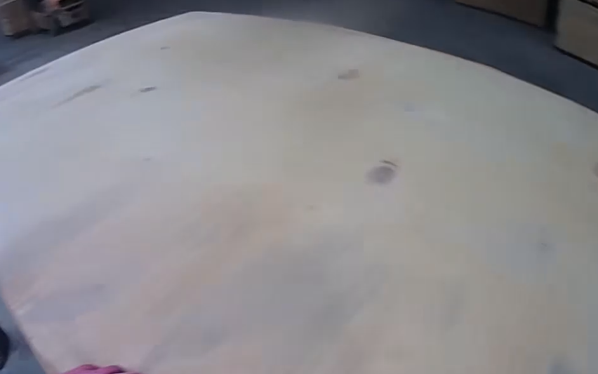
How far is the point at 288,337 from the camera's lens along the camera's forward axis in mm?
359

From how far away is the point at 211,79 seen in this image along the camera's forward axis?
85.8 cm

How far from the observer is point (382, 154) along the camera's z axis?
609mm

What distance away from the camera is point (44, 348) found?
0.324 metres

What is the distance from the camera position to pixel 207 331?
1.184 ft

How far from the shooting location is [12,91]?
3.035ft

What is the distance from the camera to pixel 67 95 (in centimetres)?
85.0

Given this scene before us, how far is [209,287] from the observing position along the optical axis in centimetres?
41.1

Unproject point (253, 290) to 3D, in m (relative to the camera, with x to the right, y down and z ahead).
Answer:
(-0.048, 0.111, 0.409)

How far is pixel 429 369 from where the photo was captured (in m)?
0.318
